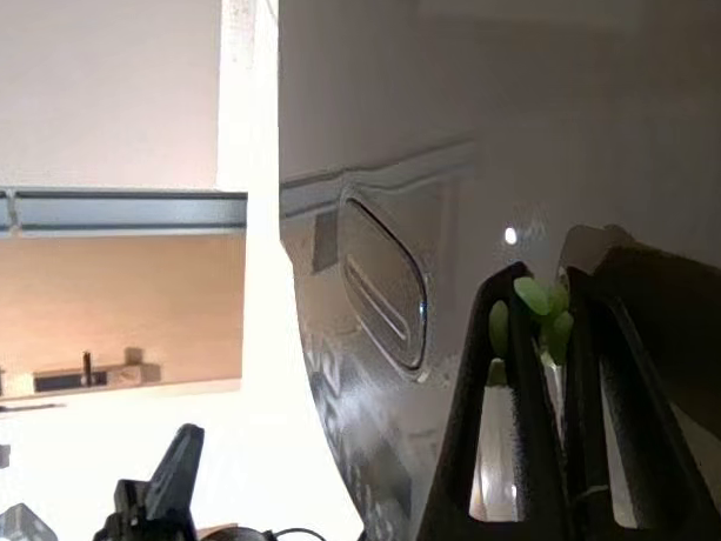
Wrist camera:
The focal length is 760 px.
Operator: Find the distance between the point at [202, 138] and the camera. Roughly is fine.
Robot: 1203 mm.
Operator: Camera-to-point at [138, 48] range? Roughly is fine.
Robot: 1135 mm.
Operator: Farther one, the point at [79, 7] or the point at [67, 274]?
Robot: The point at [67, 274].
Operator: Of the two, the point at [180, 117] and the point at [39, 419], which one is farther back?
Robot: The point at [39, 419].
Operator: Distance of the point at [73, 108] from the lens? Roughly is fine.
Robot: 1129 mm.
